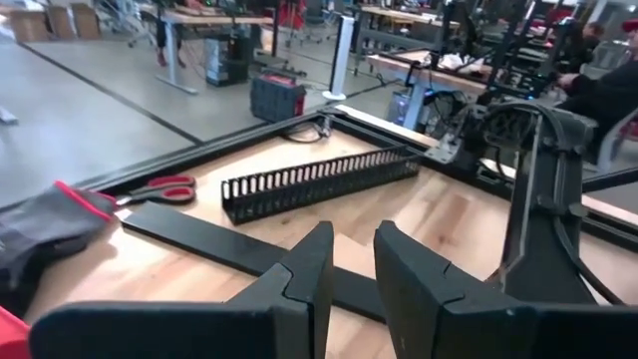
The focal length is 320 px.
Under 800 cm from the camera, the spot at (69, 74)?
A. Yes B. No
A. Yes
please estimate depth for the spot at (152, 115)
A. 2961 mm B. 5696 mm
A. 2961 mm
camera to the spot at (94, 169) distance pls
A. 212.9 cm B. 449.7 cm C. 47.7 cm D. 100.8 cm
A. 212.9 cm
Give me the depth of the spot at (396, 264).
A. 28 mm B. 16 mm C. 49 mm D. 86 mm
D. 86 mm
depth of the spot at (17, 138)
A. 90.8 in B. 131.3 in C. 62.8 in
A. 90.8 in
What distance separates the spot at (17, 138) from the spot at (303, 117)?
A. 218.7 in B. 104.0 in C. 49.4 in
B. 104.0 in
